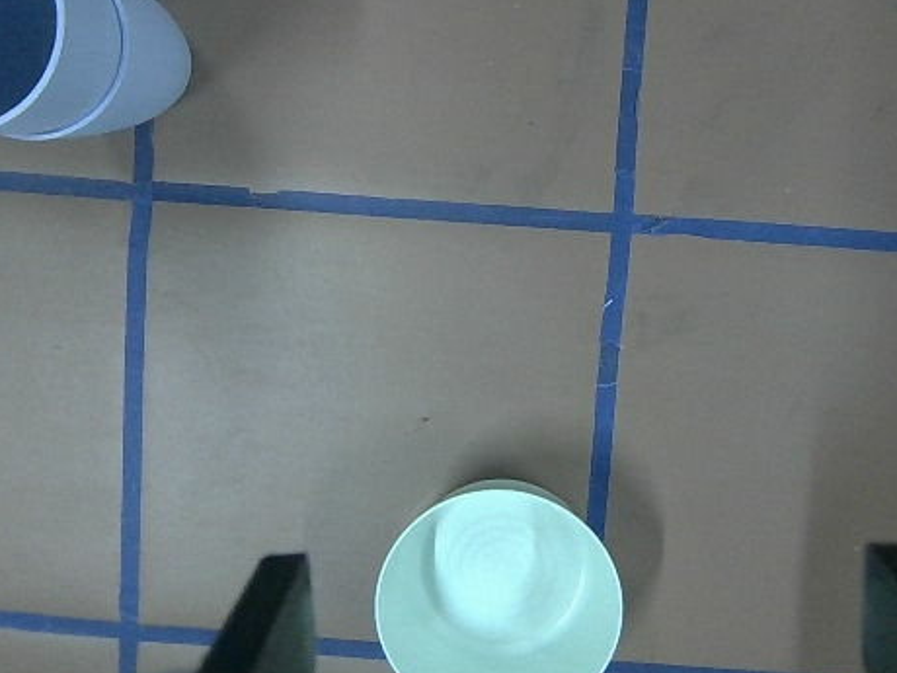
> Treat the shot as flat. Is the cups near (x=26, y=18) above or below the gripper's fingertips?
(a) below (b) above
b
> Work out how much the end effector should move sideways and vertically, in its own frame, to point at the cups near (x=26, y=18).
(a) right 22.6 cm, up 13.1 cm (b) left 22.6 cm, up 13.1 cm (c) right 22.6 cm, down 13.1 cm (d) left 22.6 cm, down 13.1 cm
b
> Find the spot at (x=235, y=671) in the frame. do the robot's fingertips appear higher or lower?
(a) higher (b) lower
a
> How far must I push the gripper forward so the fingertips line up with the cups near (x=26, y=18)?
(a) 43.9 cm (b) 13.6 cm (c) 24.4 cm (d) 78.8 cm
c
